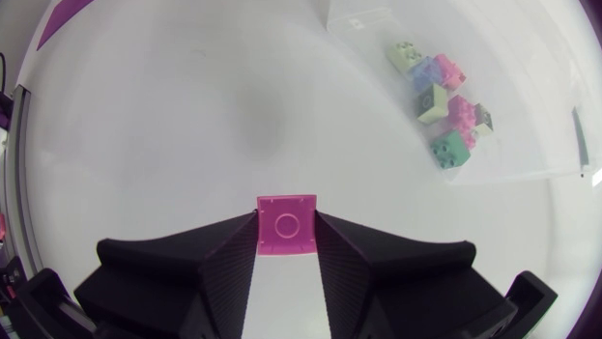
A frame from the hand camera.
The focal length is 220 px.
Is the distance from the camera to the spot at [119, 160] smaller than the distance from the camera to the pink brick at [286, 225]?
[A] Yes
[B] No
[B] No
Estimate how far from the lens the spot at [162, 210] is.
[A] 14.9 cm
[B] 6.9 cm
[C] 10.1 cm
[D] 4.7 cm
[A] 14.9 cm
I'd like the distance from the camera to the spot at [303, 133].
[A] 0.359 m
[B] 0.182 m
[B] 0.182 m
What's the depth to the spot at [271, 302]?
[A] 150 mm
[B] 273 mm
[A] 150 mm
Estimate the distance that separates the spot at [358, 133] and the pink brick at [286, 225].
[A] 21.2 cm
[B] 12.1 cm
[B] 12.1 cm
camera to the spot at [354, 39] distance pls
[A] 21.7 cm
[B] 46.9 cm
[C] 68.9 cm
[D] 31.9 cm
[A] 21.7 cm
